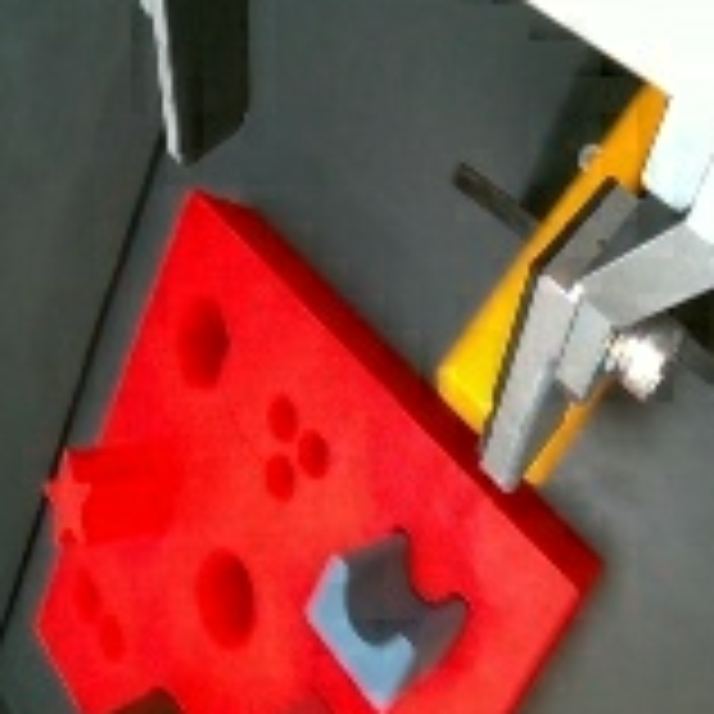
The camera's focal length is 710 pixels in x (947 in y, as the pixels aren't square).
Which of pixel (530, 418) and pixel (219, 671) is at the greater distance from the camera?
Pixel (219, 671).
What is the depth value of pixel (648, 101)?
25.7 centimetres.
How do pixel (363, 173) and pixel (327, 657) compare, which is closer to the camera?
Pixel (327, 657).
How much greater is the camera distance to pixel (51, 246) than to pixel (562, 390)?
30.8 centimetres.
Judging from the image, how far is pixel (562, 390) from pixel (363, 173)?
25.4 centimetres.
